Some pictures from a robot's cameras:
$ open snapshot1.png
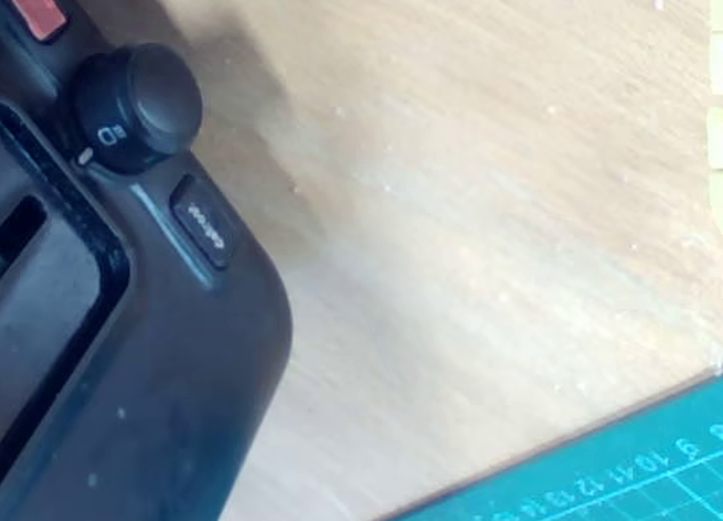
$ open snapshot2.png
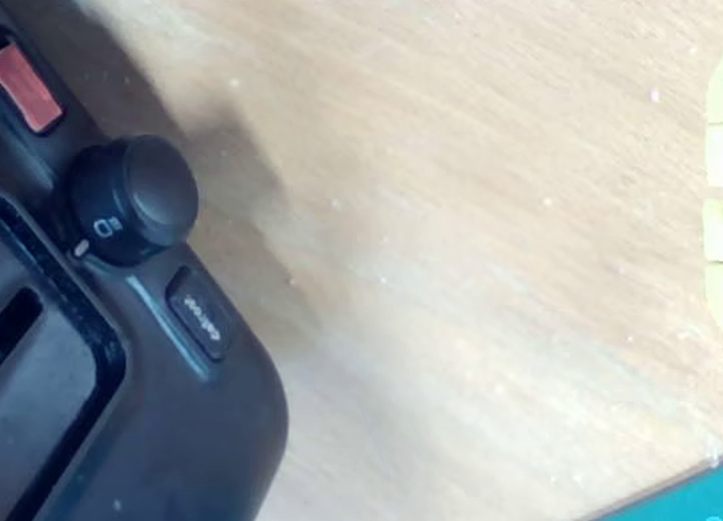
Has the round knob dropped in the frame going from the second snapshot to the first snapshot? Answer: no
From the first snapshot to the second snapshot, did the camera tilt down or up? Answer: up
